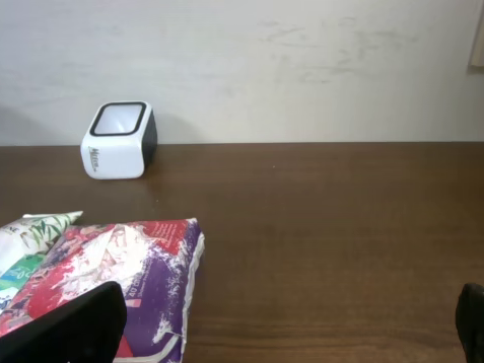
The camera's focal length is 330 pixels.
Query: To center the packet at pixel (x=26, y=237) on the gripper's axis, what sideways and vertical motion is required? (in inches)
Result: 10.3 inches left; 4.6 inches down
